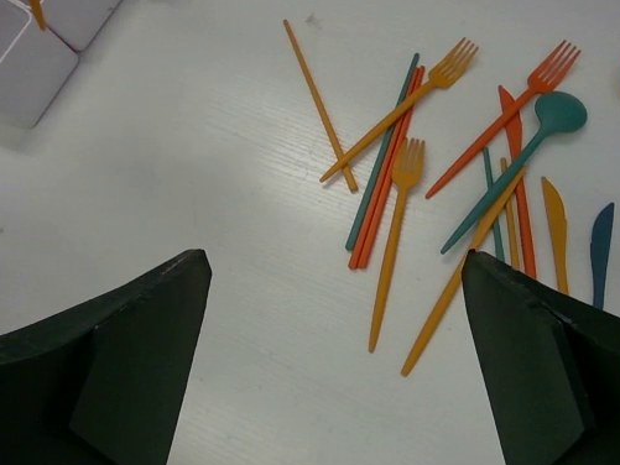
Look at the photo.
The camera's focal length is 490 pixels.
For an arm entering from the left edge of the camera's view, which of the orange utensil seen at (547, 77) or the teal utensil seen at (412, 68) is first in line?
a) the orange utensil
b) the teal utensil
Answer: b
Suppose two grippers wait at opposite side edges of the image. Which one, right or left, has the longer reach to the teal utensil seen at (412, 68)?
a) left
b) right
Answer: a
